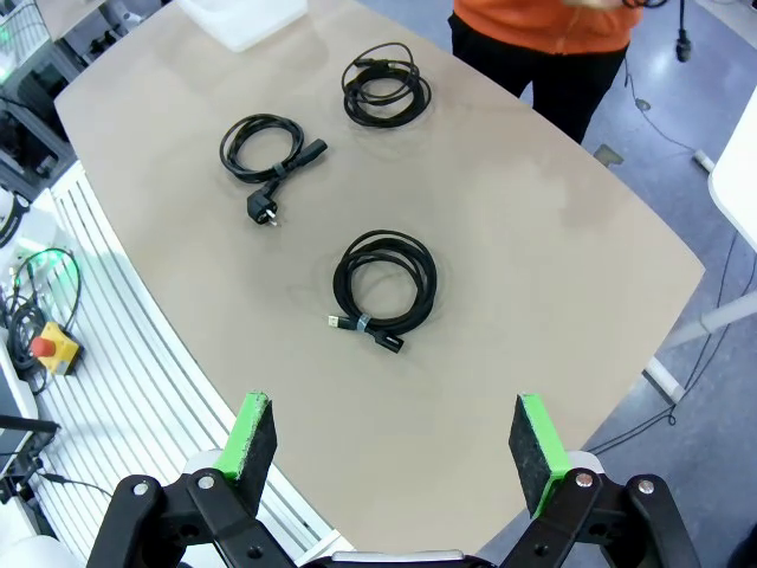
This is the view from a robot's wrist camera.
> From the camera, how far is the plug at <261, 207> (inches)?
21.4 inches
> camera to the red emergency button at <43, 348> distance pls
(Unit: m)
0.611 metres
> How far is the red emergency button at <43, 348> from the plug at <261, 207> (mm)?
509 millimetres
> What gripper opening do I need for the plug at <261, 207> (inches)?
1.6 inches
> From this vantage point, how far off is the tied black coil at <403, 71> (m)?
0.622 metres
